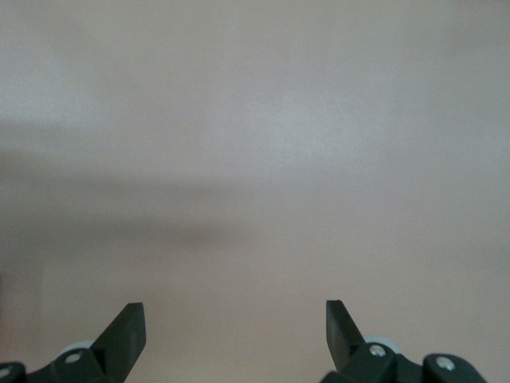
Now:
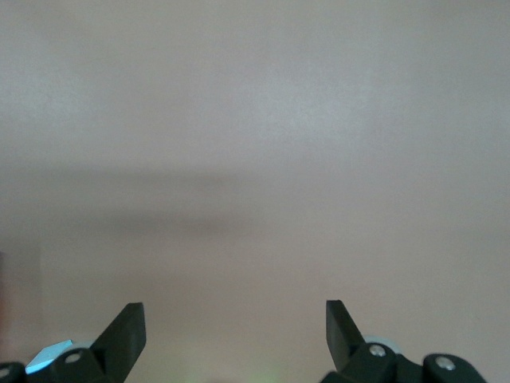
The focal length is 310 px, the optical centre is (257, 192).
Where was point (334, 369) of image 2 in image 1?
on the gripper
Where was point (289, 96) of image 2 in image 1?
[306, 125]
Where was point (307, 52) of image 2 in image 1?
[325, 82]
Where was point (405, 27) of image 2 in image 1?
[422, 61]
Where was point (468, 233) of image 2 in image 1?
[482, 267]
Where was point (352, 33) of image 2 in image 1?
[370, 65]
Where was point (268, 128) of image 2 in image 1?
[284, 156]
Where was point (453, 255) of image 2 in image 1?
[466, 289]
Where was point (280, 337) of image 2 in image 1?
[288, 371]
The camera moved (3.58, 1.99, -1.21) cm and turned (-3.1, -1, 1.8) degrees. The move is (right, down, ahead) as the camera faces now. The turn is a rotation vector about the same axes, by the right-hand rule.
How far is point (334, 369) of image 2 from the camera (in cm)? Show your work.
Same point in image 1: it moves with the camera, so can't triangulate
Estimated depth: about 70.0 cm
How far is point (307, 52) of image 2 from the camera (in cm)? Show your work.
Same point in image 1: (325, 82)
Lens distortion: small
With the camera's turn undone = (325, 82) rotated by (3.1, 1, -1.8) degrees = (328, 60)
Disparity in x = 328 - 307 = 21 px
Pixels from centre = 328 - 257 = 71 px
Depth = (focal length * move right - pixels from centre * move ahead) / disparity = (310 * 3.58 - 71 * (-1.21)) / 21 = (1109.8 - (-85.91)) / 21 = 1195.71 / 21 = 56.9 cm
